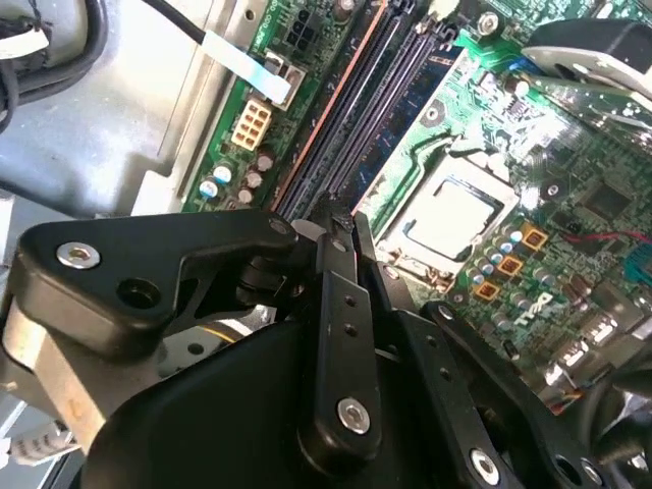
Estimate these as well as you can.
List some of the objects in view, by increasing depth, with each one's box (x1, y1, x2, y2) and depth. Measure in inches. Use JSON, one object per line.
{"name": "black cable", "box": [18, 0, 109, 96], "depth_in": 6.5}
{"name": "black cable", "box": [19, 71, 88, 105], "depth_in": 6.8}
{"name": "green computer motherboard", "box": [183, 0, 652, 389], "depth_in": 7.6}
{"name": "black cable", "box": [577, 376, 612, 448], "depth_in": 7.7}
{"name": "red wire", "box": [564, 231, 652, 244], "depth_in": 8.4}

